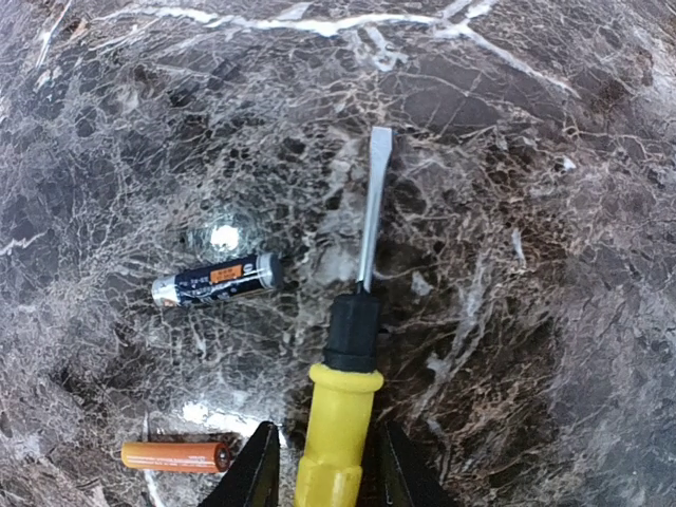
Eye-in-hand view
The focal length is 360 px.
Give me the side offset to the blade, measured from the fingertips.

right: 1.5 cm

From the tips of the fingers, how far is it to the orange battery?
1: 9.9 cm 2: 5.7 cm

2

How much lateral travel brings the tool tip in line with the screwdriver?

right: 0.5 cm

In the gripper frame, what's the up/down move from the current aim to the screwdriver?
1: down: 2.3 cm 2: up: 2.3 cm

2

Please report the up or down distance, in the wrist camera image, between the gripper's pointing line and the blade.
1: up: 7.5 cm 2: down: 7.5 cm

1

